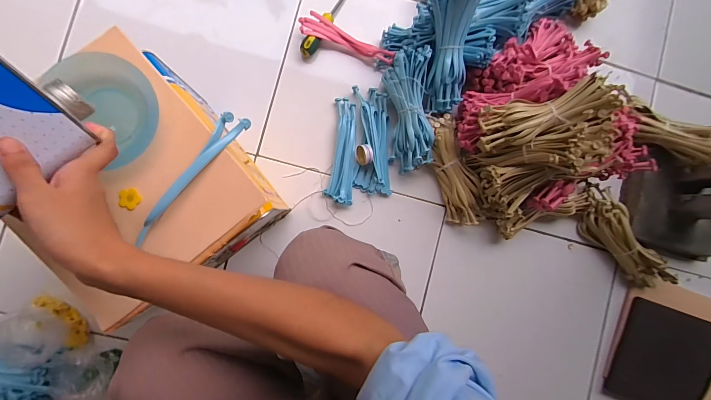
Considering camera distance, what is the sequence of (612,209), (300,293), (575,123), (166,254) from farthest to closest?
(612,209)
(575,123)
(166,254)
(300,293)

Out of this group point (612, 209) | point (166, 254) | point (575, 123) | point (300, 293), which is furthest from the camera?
point (612, 209)

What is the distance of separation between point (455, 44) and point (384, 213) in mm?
330

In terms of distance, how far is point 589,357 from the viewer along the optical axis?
0.67 meters

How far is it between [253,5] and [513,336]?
0.86 m

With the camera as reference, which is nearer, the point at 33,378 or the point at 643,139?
the point at 33,378

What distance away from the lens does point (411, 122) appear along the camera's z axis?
1.945ft

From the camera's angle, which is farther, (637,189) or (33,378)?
(637,189)

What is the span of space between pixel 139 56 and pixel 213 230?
22.1cm

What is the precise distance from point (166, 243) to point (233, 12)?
1.668 ft

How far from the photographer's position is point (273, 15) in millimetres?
653

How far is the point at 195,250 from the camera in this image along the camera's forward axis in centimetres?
38.5

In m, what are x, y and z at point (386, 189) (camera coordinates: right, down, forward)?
(0.062, -0.021, 0.642)

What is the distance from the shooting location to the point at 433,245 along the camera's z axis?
65.5cm

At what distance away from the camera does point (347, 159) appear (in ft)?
2.06

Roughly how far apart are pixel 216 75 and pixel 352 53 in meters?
0.28

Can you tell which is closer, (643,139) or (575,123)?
(575,123)

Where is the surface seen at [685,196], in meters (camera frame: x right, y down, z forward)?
(0.611, -0.007, 0.599)

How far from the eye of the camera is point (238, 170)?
1.292 ft

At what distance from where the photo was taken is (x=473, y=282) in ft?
2.23

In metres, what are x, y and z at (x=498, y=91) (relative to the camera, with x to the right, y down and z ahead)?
(0.268, -0.202, 0.607)

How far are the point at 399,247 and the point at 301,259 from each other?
362mm

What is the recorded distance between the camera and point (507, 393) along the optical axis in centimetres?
65.6
